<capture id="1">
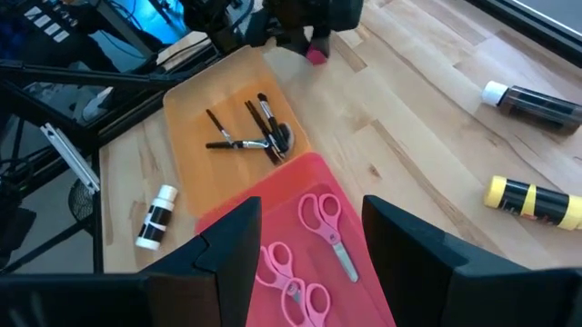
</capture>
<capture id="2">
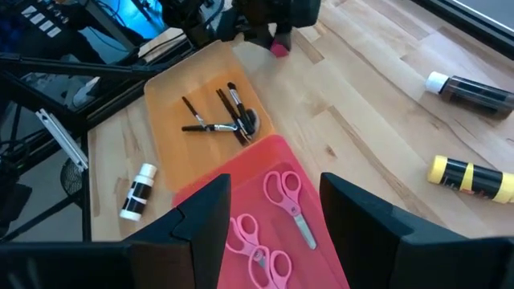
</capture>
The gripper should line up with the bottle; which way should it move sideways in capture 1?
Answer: right
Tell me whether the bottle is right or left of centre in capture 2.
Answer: right
